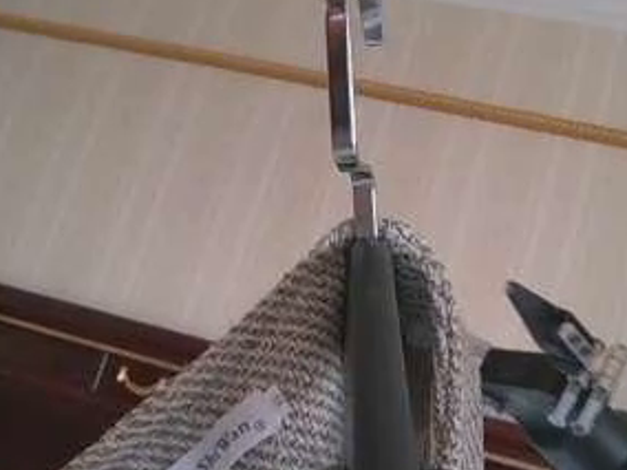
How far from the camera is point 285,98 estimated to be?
7.952 feet

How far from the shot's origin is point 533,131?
7.425ft

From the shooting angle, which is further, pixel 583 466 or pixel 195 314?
pixel 195 314

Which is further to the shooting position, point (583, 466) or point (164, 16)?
point (164, 16)

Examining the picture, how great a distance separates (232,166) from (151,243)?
0.30m

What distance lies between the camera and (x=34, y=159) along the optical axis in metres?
2.50

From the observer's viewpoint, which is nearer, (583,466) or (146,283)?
(583,466)

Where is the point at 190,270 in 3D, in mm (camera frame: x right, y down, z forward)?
(-320, 95, 2293)

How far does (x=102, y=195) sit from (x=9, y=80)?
50.6 centimetres

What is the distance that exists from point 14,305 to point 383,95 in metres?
1.12

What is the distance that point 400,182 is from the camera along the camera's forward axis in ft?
7.48

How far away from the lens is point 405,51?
241.2cm

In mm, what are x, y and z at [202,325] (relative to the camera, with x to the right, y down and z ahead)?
(-285, 235, 2235)

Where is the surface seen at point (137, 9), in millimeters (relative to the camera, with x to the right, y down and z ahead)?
(-514, -658, 2619)

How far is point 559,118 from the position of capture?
2.26m

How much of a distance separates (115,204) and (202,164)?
26.0 cm

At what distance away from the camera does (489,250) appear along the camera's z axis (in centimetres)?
217.2

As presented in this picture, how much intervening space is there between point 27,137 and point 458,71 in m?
1.23

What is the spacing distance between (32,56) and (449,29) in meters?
1.22

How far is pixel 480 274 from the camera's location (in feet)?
7.06

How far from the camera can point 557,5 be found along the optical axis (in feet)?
7.79
